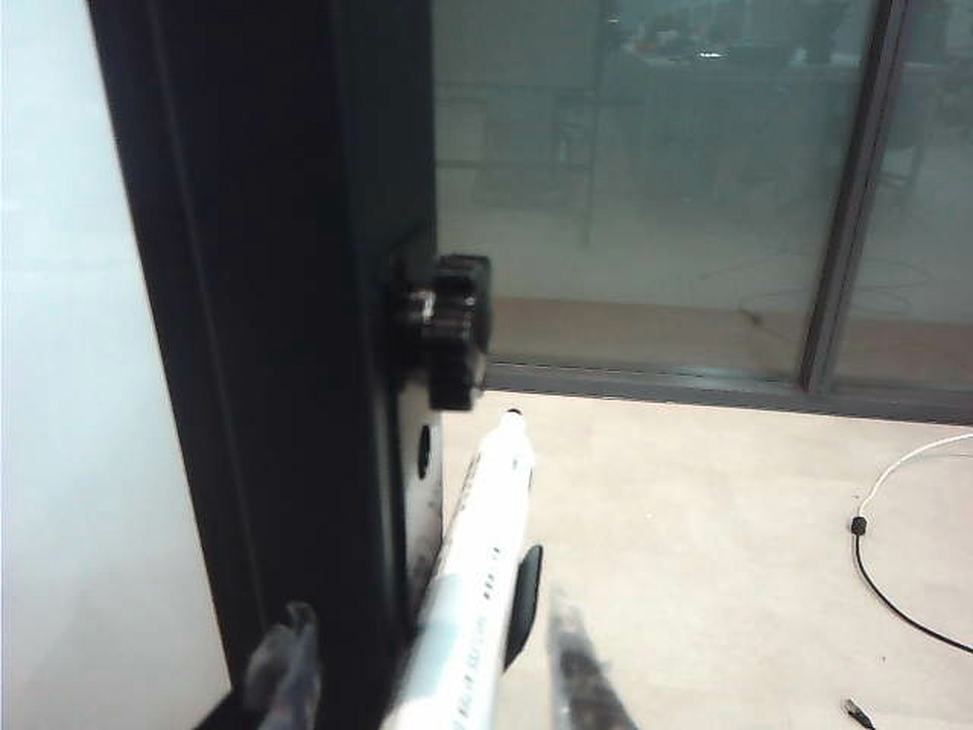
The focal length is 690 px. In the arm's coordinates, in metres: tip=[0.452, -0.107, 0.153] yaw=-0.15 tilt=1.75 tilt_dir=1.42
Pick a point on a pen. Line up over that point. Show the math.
Pen: at (476, 587)
Where the gripper would land: (430, 662)
Error right in the image ≈ 0.006 m
Error up in the image ≈ 0.016 m
Image right, in the arm's axes = (cos(yaw), sin(yaw)) = (cos(-0.15), sin(-0.15)) = (0.989, -0.149)
Image up, in the arm's axes = (-sin(yaw), cos(yaw)) = (0.149, 0.989)
Move = error right * image right + error up * image up = 0.006 * (0.989, -0.149) + 0.016 * (0.149, 0.989) = (0.008, 0.015) m
Target = tip + move = (0.452, -0.107) + (0.008, 0.015) = (0.460, -0.092) m
Length of the move = sqrt(0.008^2 + 0.015^2) = 0.017 m
Lined up to begin with (within 0.02 m)? 0.017 < 0.02, so yes
